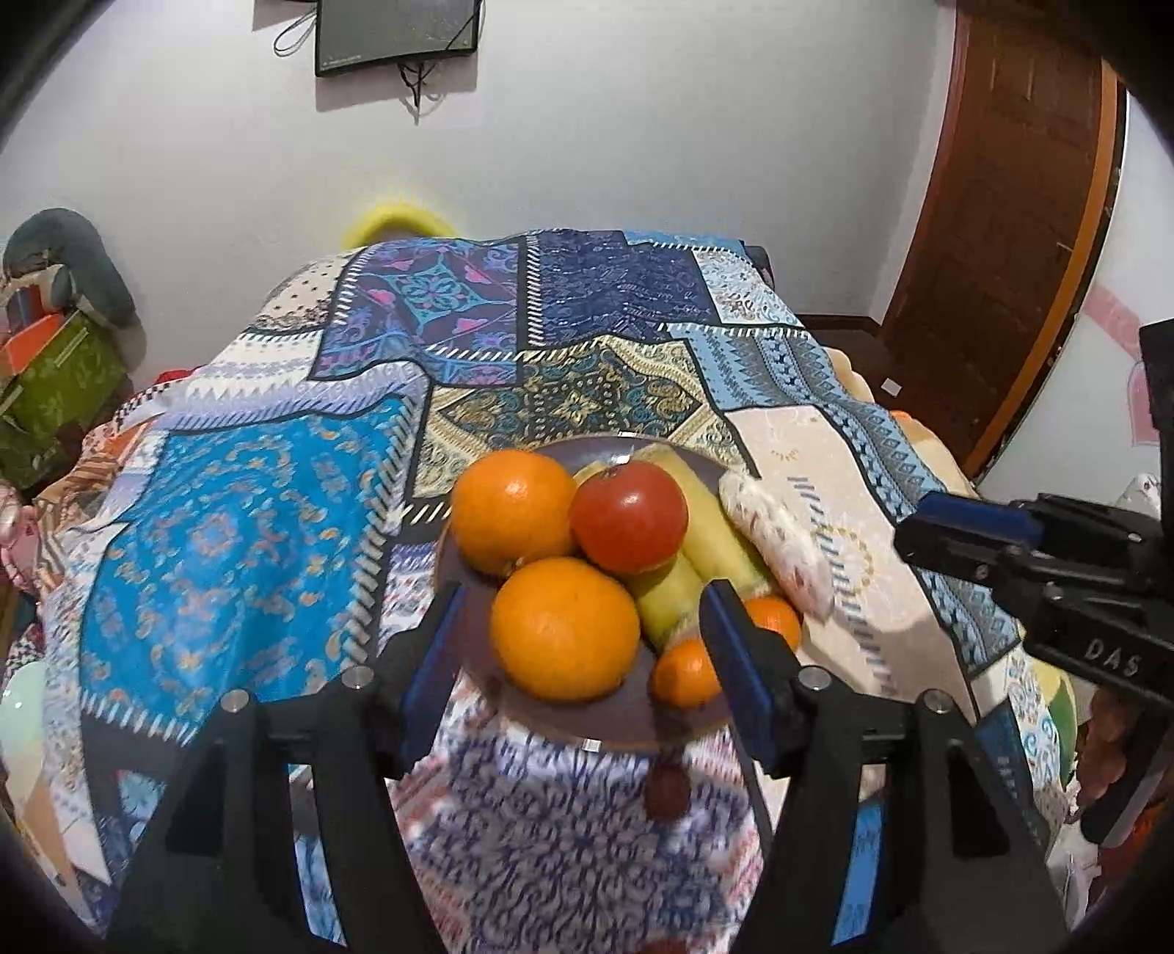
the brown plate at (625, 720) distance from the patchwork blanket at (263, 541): 21 cm
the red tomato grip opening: 5 cm
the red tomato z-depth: 18 cm
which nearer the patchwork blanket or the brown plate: The brown plate
